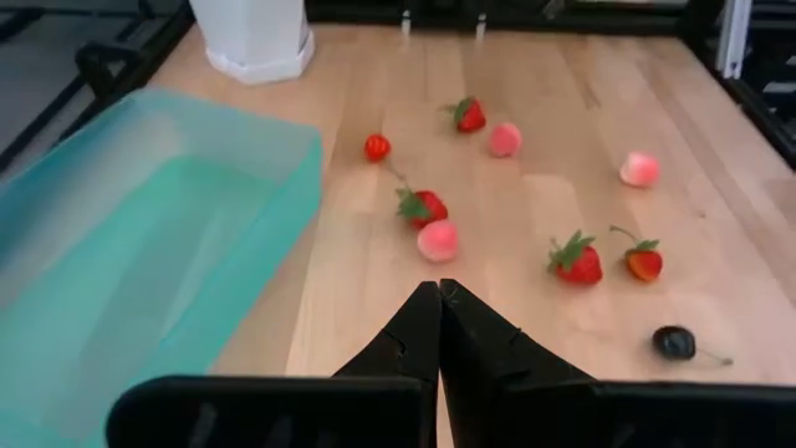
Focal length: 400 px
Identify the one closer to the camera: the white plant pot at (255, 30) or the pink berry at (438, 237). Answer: the pink berry
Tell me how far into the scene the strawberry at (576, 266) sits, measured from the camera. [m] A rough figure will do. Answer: approximately 0.30 metres
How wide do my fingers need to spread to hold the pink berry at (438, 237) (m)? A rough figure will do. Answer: approximately 0.03 metres
